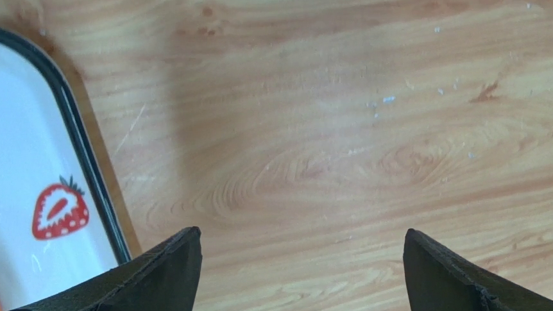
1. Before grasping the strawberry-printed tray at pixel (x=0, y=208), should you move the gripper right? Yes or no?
No
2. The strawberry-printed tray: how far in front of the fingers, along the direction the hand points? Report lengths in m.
0.061
